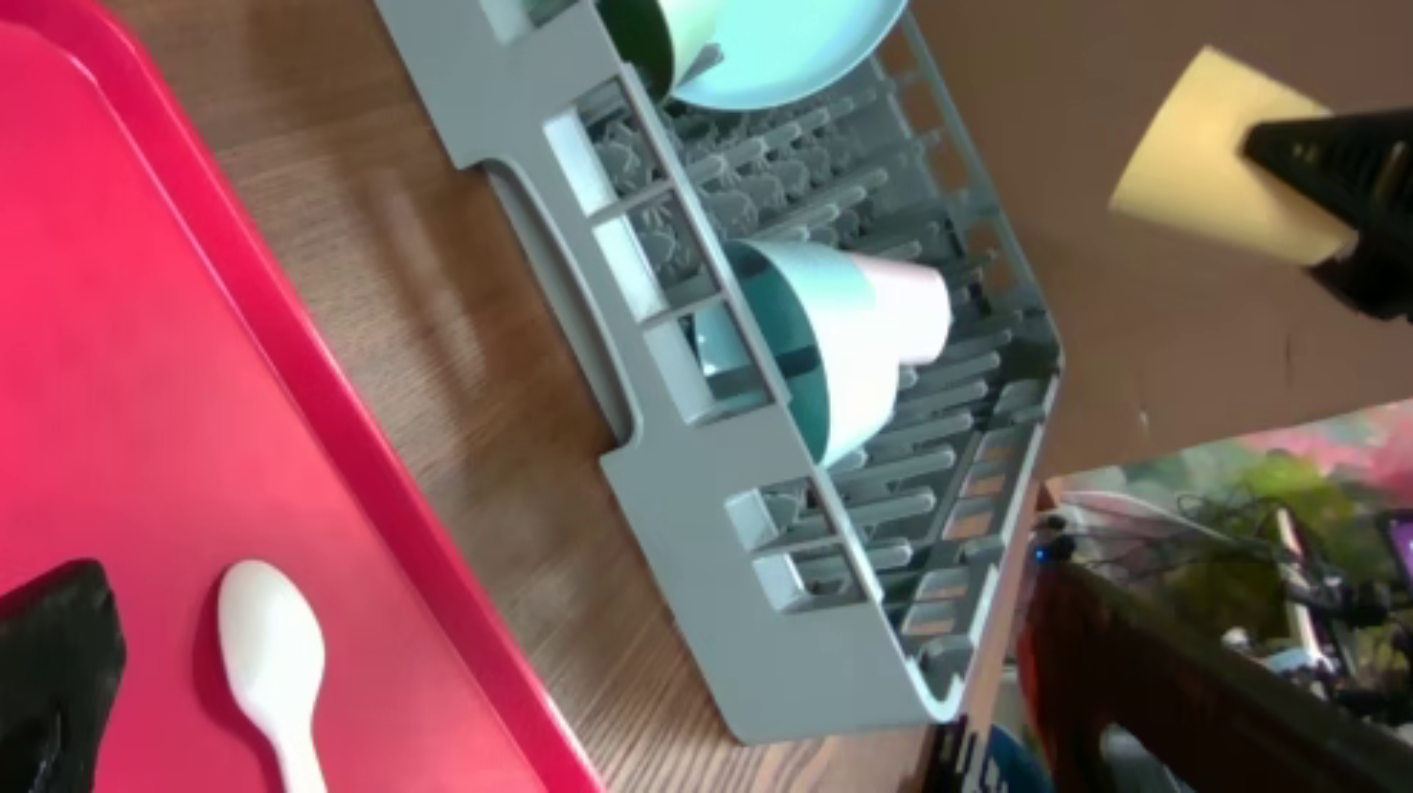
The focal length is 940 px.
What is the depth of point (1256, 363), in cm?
76.6
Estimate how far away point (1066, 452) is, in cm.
87.0
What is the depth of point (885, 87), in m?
0.747
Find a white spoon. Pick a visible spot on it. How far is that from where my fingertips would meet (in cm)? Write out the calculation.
Where the fingertips would meet: pixel (570, 607), depth ≈ 9.5 cm
White spoon: pixel (268, 619), depth ≈ 29.0 cm
Forward = object depth − fingertip depth = 29.0 − 9.5 = 19.5 cm
Right of the fingertips ≈ -9.6 cm
Down from the fingertips ≈ 7.3 cm
Straight-line distance = √(forward² + right² + down²) = √(19.5² + (-9.6)² + 7.3²) = 22.9 cm
